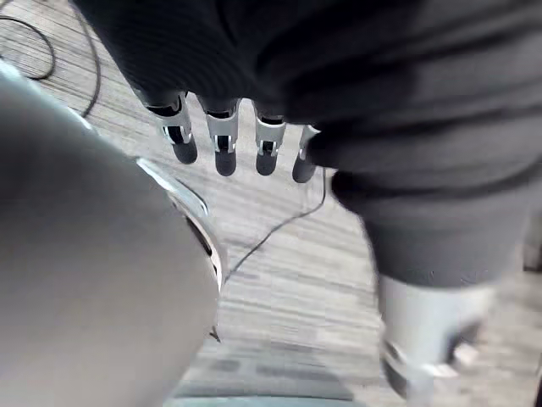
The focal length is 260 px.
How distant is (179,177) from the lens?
0.580 metres

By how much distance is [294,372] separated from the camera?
0.693 metres

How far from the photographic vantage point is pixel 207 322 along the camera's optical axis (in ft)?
0.386

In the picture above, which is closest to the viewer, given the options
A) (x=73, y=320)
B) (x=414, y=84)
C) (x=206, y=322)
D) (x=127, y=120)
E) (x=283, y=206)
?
(x=414, y=84)

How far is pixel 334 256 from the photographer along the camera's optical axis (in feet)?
2.452

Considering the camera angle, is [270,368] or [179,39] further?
[270,368]

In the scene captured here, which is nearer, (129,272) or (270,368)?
(129,272)

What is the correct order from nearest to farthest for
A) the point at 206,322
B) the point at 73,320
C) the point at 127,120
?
1. the point at 73,320
2. the point at 206,322
3. the point at 127,120

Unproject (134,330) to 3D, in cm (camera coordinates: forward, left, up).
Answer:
(7.7, 4.4, -3.6)

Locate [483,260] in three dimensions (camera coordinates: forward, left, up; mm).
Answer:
(66, -53, -13)

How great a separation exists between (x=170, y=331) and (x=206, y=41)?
3.54 inches

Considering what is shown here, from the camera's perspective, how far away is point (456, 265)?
69mm

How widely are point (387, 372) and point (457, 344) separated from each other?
0.038 metres

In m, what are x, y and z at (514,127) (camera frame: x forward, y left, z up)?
(0.038, -0.035, 0.013)

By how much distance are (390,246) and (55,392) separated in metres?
0.093

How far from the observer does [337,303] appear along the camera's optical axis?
751 millimetres

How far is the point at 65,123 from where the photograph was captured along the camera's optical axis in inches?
3.57

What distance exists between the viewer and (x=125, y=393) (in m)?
0.080

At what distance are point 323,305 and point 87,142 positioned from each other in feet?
2.407

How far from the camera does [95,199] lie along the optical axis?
67 millimetres

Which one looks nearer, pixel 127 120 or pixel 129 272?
pixel 129 272

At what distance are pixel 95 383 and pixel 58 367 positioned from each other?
1.4cm

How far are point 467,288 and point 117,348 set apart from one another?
10.3 centimetres
